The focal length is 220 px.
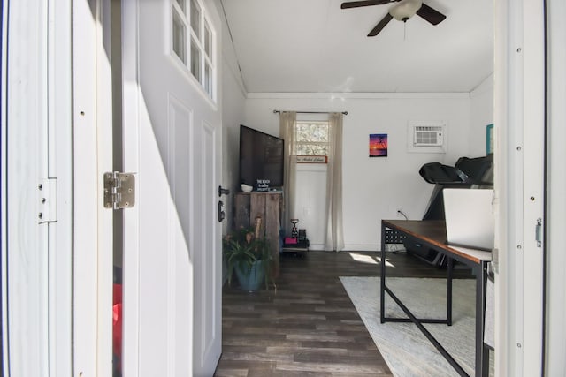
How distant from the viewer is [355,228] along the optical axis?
378 cm

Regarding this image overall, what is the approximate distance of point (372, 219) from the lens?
12.4 feet

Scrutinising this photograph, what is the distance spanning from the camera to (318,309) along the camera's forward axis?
6.34 ft

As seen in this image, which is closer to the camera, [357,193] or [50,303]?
[50,303]

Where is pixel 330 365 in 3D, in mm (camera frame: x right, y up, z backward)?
(291, -1087, -1344)

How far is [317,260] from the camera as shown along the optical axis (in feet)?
10.5

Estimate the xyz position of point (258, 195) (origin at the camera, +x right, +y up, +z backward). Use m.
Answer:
(-0.29, -0.08, -2.57)

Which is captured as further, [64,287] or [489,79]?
[489,79]

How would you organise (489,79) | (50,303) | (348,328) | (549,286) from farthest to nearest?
1. (489,79)
2. (348,328)
3. (549,286)
4. (50,303)

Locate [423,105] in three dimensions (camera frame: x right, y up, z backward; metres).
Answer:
(2.42, 1.43, -3.77)

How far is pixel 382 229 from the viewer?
1.82 meters

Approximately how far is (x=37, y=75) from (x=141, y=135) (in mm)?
237

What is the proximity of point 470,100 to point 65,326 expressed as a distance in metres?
5.24

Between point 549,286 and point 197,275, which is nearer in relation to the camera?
point 549,286

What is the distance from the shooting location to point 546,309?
0.55 m

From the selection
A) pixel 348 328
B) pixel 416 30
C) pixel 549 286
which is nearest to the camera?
pixel 549 286

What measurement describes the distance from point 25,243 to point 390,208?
4.14 m

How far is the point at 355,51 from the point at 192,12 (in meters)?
2.38

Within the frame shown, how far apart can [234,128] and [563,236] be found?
2.93 meters

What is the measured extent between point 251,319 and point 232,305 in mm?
296

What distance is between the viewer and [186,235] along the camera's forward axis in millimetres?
906

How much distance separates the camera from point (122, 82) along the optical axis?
63 cm

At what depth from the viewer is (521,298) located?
0.57 m
